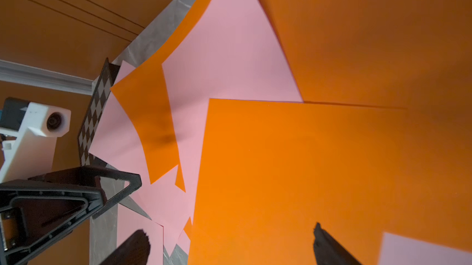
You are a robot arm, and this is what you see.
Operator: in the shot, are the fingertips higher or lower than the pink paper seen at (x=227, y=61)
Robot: lower
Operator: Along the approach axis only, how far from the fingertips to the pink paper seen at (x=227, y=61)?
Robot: 209mm
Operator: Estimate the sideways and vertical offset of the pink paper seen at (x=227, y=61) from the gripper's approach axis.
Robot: left: 6mm and up: 57mm
